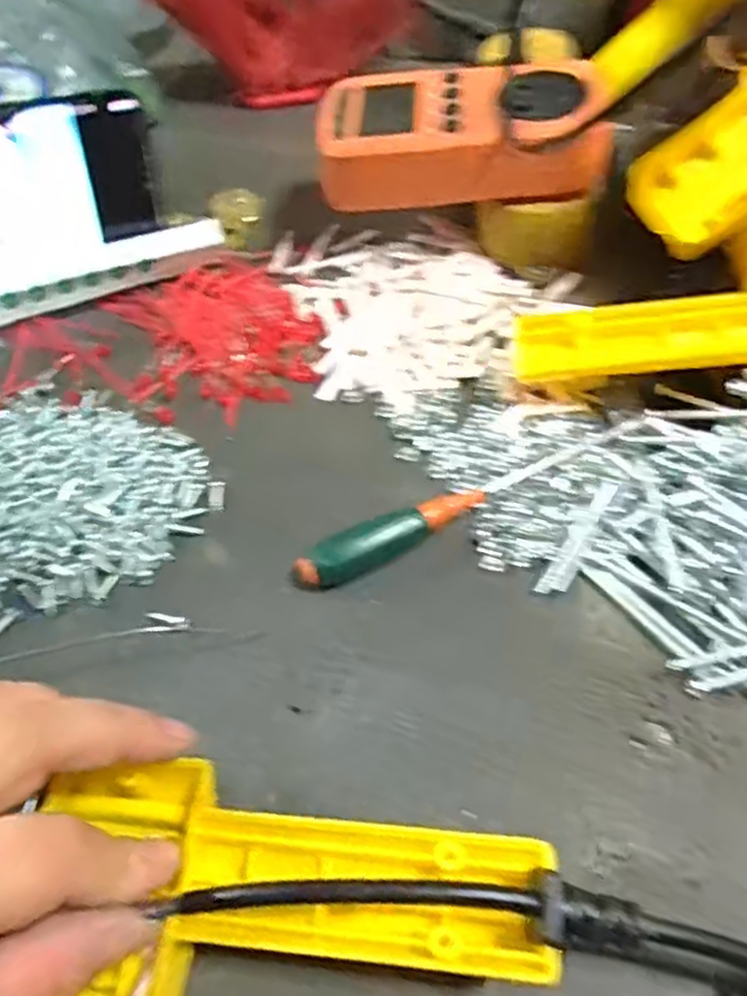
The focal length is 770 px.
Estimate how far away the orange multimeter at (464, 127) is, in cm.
35.8
